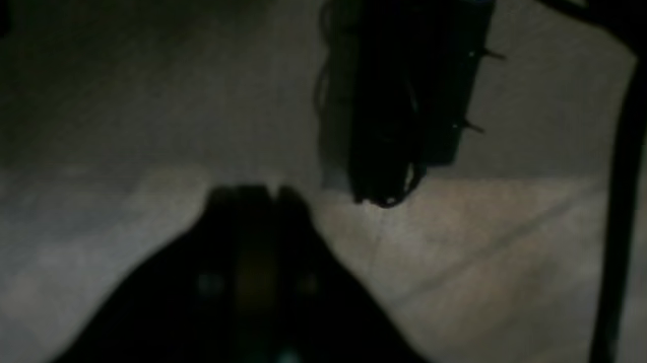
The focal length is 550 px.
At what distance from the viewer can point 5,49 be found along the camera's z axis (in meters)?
0.601

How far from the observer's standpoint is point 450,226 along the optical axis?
0.808m

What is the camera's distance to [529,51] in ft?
2.256

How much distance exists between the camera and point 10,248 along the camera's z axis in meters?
0.736

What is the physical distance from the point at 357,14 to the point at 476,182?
0.283 m

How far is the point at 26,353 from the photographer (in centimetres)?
85.0

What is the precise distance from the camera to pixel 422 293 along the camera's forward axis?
34.15 inches

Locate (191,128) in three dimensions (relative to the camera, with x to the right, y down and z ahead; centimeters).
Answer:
(-16.3, -6.5, 67.7)

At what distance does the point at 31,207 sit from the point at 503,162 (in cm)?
62.9

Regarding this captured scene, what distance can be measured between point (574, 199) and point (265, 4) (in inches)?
19.36

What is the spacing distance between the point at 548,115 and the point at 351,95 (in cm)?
24.6

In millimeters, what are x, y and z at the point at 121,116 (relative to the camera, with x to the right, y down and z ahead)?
(-245, -80, 658)

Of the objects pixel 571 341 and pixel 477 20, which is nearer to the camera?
pixel 477 20

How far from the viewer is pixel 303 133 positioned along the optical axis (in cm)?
69.8

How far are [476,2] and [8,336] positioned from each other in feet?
2.699

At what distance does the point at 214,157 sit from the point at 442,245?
1.160ft

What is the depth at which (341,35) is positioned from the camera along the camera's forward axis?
2.109 ft

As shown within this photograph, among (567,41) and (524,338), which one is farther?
(524,338)

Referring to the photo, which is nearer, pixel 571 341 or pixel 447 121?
pixel 447 121

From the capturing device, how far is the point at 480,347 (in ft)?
3.106

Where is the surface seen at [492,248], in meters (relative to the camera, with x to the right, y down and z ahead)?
(0.240, 0.101, 0.836)
